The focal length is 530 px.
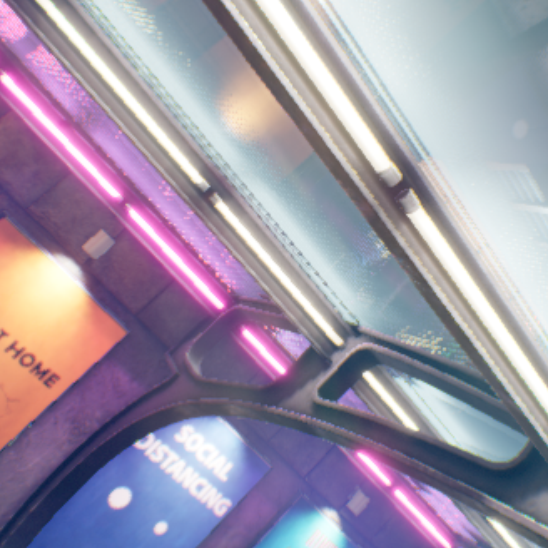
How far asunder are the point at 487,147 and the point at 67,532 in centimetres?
1155

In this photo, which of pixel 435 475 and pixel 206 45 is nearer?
pixel 435 475

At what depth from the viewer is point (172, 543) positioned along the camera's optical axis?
1024cm

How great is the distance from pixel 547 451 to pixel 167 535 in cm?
848

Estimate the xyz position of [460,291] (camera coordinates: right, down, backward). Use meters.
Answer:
(1.01, 0.08, -2.85)

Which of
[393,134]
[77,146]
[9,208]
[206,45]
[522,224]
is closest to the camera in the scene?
[393,134]

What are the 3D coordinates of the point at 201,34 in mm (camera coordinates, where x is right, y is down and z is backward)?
(-3880, -13066, -28017)

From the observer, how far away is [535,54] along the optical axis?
8.26m

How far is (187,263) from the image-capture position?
27.3 feet

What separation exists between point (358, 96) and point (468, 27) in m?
9.10

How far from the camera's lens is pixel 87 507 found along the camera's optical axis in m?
9.54

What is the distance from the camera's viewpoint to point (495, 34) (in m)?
9.42

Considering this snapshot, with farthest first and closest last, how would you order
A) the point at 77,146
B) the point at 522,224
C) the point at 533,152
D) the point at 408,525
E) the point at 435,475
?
1. the point at 522,224
2. the point at 408,525
3. the point at 533,152
4. the point at 77,146
5. the point at 435,475

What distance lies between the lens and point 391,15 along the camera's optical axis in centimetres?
1133

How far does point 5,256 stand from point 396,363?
6099 mm

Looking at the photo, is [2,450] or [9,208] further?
[2,450]

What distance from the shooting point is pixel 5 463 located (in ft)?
29.7

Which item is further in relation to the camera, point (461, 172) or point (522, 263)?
point (522, 263)

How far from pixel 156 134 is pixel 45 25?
124 centimetres

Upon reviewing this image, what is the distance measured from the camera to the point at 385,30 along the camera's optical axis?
1193cm

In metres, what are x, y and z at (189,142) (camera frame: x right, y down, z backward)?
(-0.77, -1.24, -4.92)

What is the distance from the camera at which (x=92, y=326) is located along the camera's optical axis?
8892 mm

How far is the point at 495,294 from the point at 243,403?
4.01 metres
